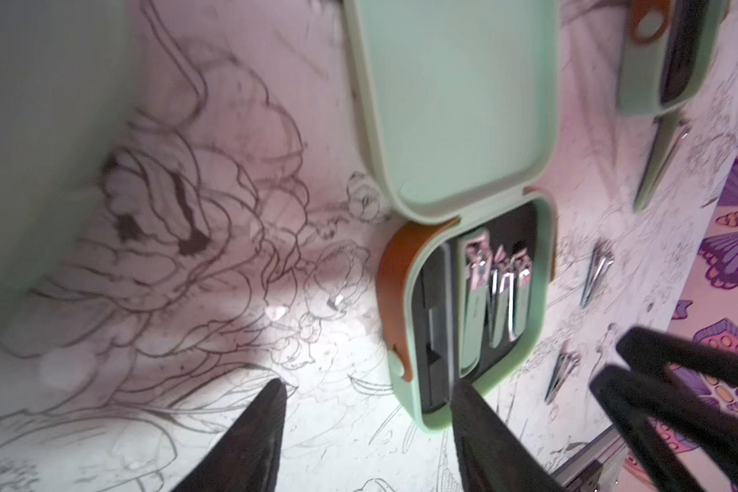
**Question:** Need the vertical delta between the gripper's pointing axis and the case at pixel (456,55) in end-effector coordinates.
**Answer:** Up 9.8 centimetres.

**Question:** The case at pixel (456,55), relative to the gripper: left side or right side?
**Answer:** Right.

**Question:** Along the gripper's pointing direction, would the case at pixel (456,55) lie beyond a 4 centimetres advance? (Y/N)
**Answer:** Y.

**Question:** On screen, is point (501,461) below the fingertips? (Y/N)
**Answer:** Y.

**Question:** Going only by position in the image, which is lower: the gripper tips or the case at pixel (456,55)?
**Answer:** The gripper tips.

